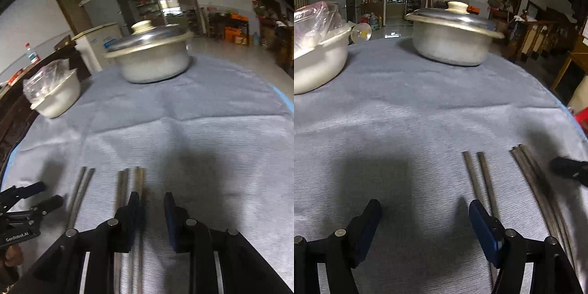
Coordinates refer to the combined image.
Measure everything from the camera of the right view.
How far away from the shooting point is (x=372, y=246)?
0.10 meters

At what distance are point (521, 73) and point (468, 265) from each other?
0.54 metres

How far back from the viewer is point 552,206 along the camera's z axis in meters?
0.17

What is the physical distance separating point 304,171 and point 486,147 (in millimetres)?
229

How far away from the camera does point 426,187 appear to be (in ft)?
0.49

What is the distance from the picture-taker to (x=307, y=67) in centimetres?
17.3

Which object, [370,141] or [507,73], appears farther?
[507,73]

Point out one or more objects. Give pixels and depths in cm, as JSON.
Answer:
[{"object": "lidded pot", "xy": [451, 41], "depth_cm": 28.1}, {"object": "grey cloth", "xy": [398, 120], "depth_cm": 19.6}]

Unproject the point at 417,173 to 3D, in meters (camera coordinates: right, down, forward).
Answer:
(-0.024, 0.027, 0.157)

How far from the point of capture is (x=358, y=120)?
0.604ft

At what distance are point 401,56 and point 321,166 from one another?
314 mm

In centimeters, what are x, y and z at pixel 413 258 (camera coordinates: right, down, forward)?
(-2.1, 9.5, 10.8)

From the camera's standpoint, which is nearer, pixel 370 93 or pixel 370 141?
pixel 370 141

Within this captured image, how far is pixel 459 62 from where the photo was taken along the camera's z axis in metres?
0.33

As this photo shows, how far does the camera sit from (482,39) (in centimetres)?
28.2

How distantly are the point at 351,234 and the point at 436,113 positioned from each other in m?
0.18

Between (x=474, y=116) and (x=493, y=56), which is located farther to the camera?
(x=493, y=56)

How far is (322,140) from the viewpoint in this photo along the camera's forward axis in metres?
0.15
